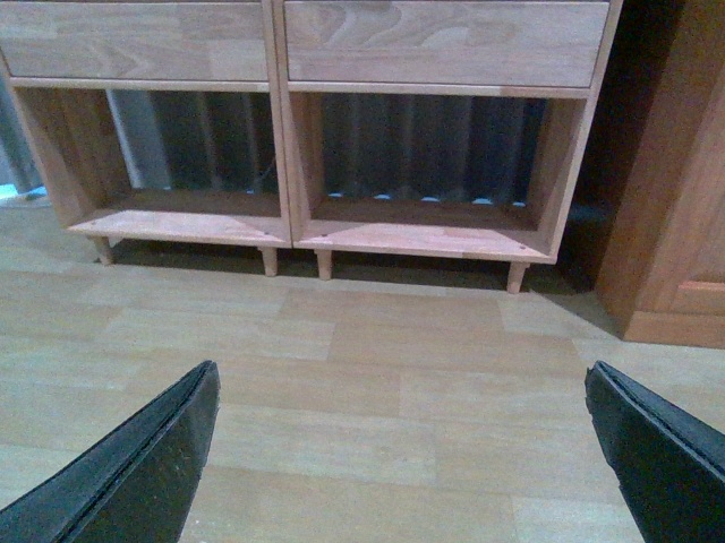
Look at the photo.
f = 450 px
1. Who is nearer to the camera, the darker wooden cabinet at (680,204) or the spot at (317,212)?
darker wooden cabinet at (680,204)
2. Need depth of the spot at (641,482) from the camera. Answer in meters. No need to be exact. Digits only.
0.08
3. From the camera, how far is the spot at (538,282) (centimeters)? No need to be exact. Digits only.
111
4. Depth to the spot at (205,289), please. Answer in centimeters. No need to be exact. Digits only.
111
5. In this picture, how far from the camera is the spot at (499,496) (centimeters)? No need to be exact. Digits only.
65
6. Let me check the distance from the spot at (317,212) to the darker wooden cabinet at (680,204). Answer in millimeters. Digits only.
827
